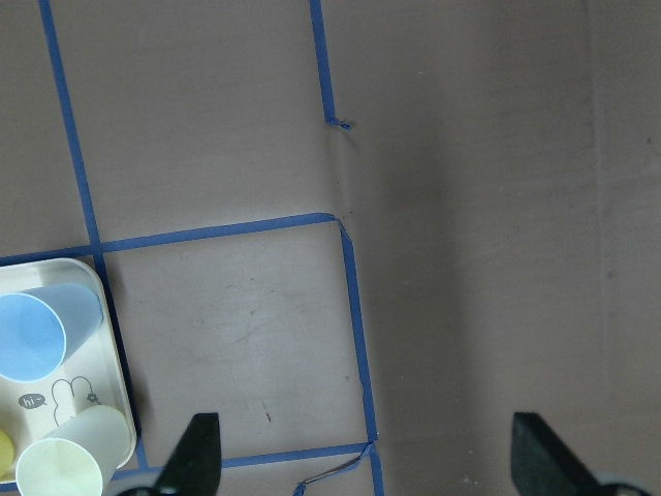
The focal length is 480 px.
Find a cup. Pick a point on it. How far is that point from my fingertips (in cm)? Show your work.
Where the fingertips would meet: at (370, 421), depth ≈ 16.0 cm
Cup: at (42, 341), depth ≈ 45.0 cm
Forward = object depth − fingertip depth = 45.0 − 16.0 = 29.0 cm
Right of the fingertips ≈ -28.6 cm
Down from the fingertips ≈ 2.9 cm
Straight-line distance = √(forward² + right² + down²) = √(29.0² + (-28.6)² + 2.9²) = 40.8 cm
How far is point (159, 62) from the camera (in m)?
0.434
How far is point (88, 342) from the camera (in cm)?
47.9
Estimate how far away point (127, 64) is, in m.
0.435
